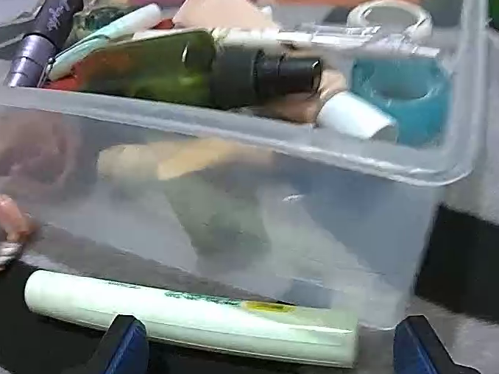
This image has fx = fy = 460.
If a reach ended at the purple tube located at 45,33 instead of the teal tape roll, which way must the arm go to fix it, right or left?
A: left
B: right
B
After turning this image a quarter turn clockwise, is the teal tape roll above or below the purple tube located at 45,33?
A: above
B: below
B
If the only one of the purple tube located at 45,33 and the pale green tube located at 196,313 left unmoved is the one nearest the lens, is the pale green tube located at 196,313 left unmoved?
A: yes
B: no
A
